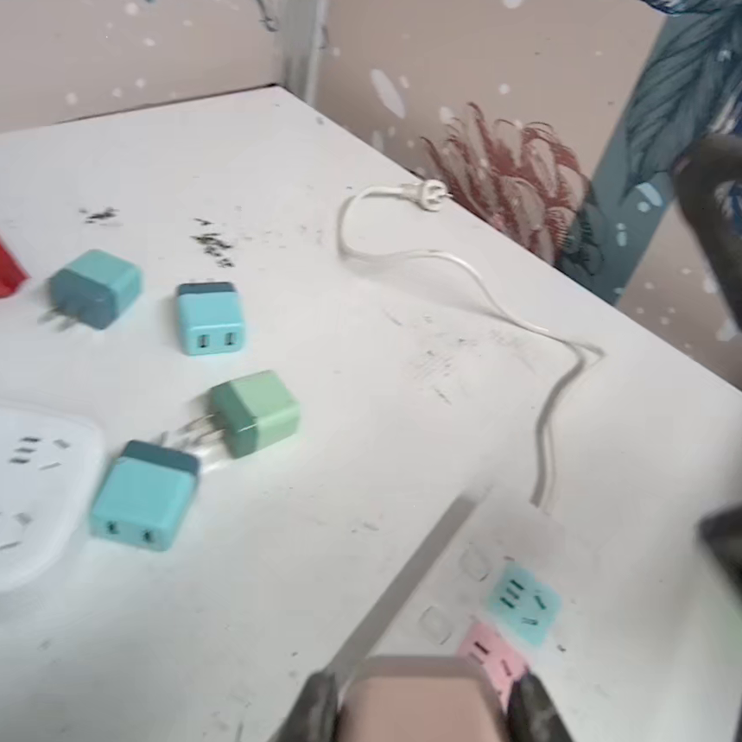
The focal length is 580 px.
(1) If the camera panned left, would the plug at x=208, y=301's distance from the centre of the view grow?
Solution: No
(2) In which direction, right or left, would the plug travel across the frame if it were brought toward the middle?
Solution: Right
